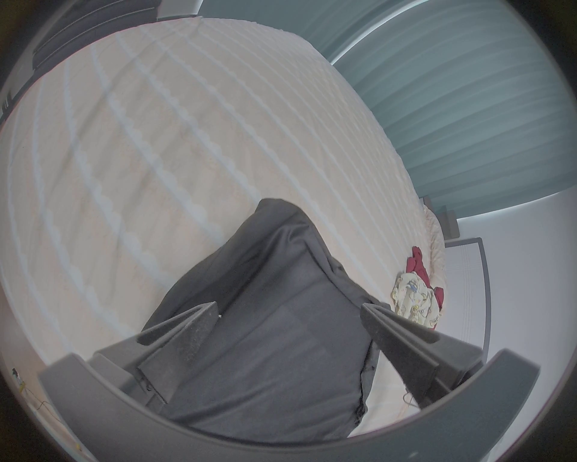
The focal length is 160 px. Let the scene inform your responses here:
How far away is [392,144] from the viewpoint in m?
1.04

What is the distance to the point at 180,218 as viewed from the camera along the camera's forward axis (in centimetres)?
15.5

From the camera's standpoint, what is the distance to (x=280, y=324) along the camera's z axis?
0.19m

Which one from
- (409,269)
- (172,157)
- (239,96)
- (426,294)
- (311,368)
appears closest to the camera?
(172,157)

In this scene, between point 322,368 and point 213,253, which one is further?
point 322,368

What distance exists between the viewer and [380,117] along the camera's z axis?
940mm

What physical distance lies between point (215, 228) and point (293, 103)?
34.6 cm

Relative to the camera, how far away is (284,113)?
0.935ft

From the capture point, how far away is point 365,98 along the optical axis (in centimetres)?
88.9

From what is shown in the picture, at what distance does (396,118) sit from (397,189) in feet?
2.56

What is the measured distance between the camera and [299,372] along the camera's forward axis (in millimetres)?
191

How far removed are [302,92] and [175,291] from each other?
1.724 feet

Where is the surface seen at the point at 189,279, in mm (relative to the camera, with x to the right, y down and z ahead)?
(-102, 51, 141)

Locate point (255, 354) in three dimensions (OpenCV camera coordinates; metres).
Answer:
(-0.042, 0.157, 0.164)

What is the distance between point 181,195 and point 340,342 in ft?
1.16

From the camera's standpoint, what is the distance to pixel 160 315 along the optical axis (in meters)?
0.12

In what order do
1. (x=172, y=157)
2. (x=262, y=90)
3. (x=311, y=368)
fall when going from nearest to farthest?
(x=172, y=157)
(x=311, y=368)
(x=262, y=90)

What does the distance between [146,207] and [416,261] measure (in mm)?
841

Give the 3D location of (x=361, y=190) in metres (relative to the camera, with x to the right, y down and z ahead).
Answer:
(0.198, -0.110, 0.392)

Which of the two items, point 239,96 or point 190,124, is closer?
point 190,124

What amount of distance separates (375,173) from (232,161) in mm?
487

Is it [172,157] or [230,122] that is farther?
[230,122]

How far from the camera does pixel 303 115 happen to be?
322mm
